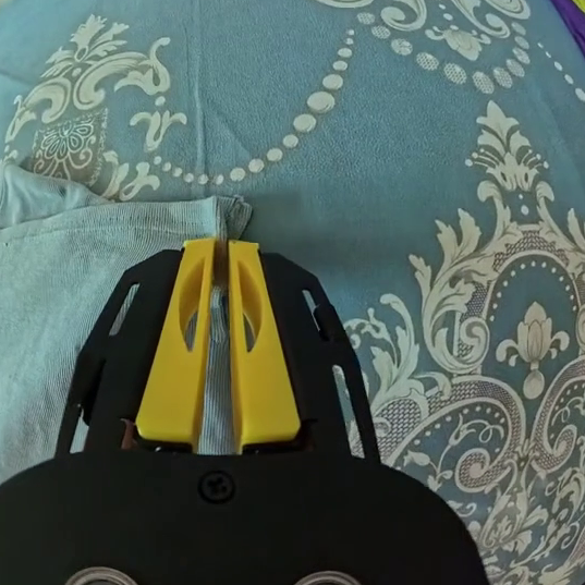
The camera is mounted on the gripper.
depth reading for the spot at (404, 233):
20 centimeters
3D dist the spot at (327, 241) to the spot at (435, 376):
12 centimeters
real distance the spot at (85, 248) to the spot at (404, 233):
25 centimeters
